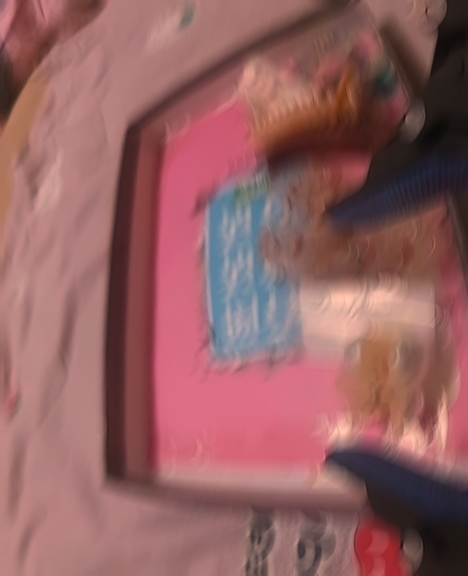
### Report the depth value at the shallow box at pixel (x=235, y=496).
19 cm.

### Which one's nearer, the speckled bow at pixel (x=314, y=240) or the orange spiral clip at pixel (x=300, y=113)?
The speckled bow.

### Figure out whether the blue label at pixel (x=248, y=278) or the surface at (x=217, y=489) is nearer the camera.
The surface at (x=217, y=489).

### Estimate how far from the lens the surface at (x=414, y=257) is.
16 cm.

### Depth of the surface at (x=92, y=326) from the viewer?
34 cm.

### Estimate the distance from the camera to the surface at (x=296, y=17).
24 cm.

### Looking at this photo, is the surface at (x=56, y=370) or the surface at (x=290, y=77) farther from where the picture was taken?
The surface at (x=56, y=370).

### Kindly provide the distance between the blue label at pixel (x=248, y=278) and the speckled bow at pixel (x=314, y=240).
7 cm.

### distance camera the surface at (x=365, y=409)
16 cm.

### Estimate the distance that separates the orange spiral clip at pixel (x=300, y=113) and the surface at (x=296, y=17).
10 cm.

